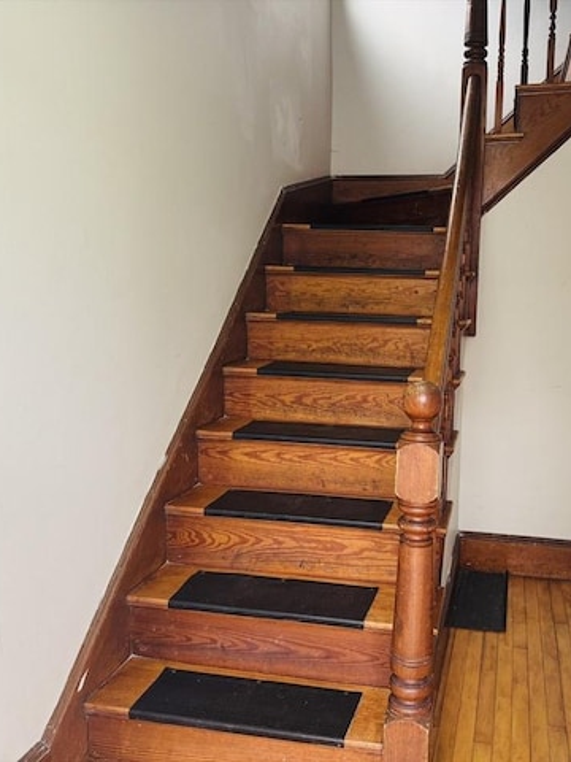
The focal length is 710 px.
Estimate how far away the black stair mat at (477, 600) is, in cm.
299.6
